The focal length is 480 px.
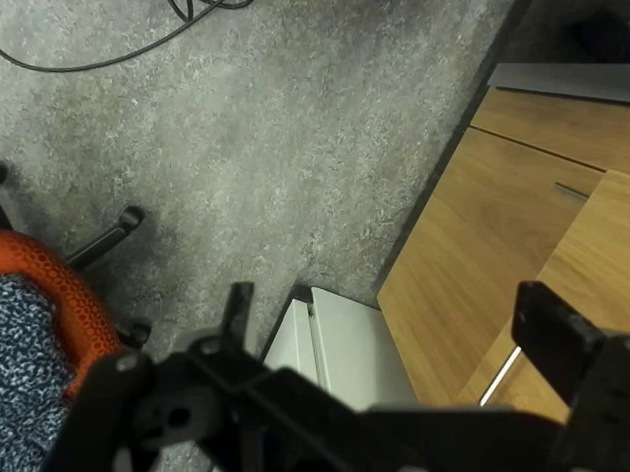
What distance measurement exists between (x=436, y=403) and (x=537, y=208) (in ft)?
1.10

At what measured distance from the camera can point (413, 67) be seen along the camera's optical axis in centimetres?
113.9

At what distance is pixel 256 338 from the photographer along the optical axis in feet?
4.39

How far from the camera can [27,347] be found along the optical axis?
692 millimetres

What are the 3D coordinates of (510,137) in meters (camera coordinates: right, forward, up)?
(0.348, 0.880, 0.175)

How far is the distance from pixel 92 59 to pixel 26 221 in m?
0.45

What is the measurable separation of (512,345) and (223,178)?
83.2 cm

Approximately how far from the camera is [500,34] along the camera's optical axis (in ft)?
3.72

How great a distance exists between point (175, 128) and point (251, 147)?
0.19m

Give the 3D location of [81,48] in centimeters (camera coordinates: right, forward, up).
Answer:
(-52.7, 106.1, 42.4)

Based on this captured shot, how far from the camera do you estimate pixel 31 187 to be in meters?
1.16

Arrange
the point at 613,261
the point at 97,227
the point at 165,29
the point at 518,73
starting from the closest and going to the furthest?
the point at 613,261, the point at 518,73, the point at 165,29, the point at 97,227

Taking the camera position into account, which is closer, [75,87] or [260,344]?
[75,87]

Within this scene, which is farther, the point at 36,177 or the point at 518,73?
the point at 36,177

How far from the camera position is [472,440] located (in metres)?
0.09

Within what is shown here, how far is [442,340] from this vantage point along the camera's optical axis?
2.684 feet

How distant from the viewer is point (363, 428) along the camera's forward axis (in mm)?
82

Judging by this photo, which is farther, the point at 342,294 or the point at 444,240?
the point at 342,294

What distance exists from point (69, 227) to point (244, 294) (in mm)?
1220

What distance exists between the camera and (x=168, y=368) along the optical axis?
114mm

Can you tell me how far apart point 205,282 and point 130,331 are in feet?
0.80

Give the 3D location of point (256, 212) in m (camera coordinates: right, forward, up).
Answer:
(-0.151, 1.225, 0.061)

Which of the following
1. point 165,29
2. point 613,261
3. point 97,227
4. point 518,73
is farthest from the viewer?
point 97,227
